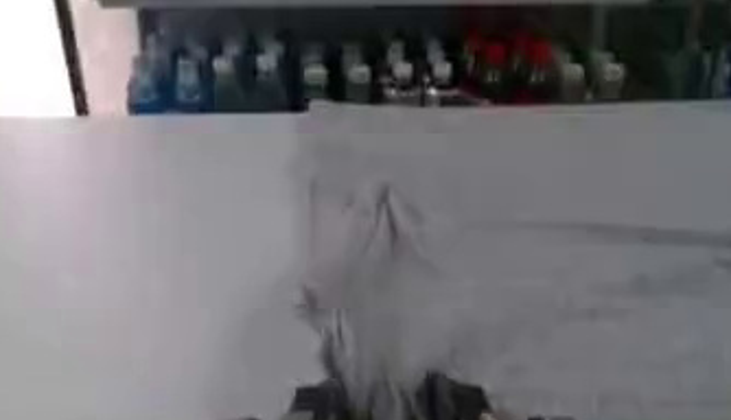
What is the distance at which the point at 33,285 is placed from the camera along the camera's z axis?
0.265 m

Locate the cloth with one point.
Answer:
[375,331]

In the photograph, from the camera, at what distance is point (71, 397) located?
215 millimetres

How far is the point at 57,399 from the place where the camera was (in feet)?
0.702

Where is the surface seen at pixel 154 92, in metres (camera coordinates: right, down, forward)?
(-0.347, -0.191, 1.181)

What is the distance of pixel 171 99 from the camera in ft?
3.910

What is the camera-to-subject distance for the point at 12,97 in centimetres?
188.1

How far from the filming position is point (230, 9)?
125.8 cm

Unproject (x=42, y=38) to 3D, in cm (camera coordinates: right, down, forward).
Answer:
(-81.6, -43.3, 180.8)

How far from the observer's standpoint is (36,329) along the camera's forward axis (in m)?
0.242

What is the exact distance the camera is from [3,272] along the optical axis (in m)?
0.271
